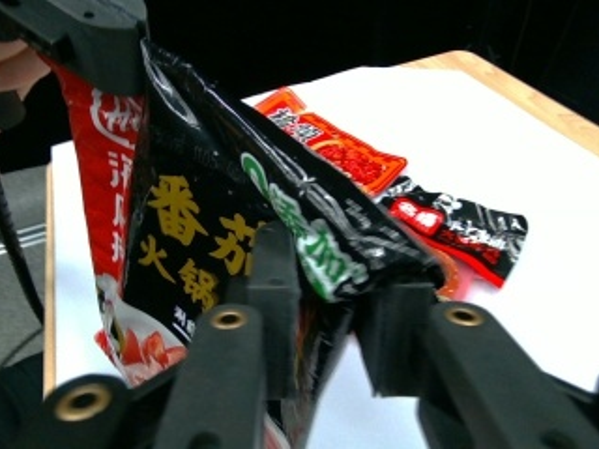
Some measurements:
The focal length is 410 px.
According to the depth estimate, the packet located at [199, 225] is 0.125 m from the camera.
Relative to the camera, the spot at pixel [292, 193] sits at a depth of 0.087 m.
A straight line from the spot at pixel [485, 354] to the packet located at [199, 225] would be 0.088 m long.
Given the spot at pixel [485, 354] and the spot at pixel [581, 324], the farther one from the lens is the spot at pixel [581, 324].
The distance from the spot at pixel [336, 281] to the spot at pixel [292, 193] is 0.021 m.
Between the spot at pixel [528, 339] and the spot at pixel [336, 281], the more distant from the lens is the spot at pixel [528, 339].
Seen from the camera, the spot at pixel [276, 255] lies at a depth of 0.082 m.
